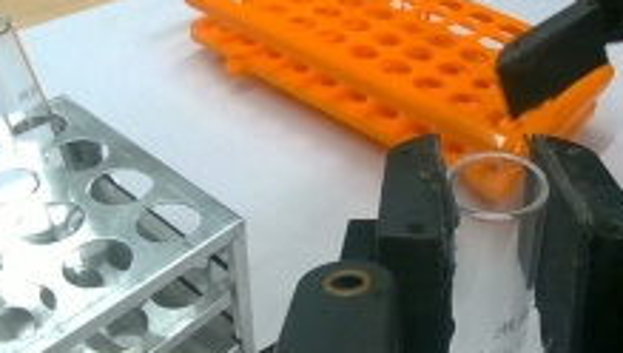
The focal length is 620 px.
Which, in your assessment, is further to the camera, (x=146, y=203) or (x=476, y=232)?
(x=146, y=203)

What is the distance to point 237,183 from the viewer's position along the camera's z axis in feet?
1.081

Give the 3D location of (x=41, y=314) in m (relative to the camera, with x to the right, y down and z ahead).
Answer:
(-0.070, 0.036, 0.177)

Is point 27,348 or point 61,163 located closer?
point 27,348

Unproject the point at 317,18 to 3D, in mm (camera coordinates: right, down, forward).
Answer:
(5, -92, 365)

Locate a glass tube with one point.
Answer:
(487, 320)

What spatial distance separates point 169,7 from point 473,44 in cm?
23.6

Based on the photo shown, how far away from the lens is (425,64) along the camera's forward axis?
0.328 metres

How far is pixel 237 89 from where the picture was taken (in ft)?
1.291

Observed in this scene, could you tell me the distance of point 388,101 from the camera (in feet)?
1.035

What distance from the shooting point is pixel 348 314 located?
0.068 m

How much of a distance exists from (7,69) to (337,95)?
17.6 centimetres

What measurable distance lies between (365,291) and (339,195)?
0.820ft

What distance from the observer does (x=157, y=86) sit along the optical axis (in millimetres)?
394

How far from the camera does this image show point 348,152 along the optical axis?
1.143 ft

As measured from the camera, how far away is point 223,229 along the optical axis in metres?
0.201

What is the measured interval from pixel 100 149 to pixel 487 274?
17.6cm

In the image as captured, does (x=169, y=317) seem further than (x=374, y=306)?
Yes
